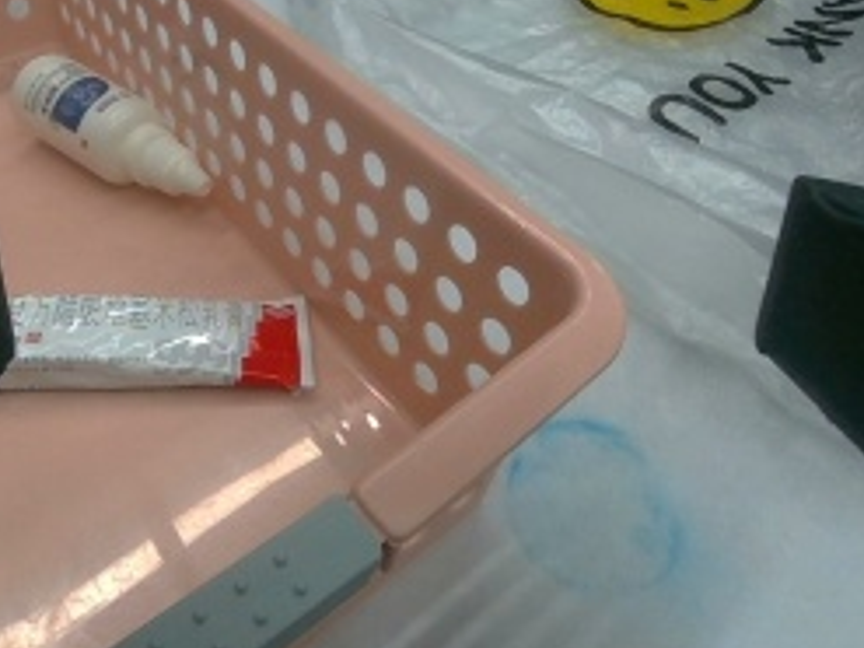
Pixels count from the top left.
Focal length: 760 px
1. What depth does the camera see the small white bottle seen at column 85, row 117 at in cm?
25.3 centimetres
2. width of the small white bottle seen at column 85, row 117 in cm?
2.7 centimetres
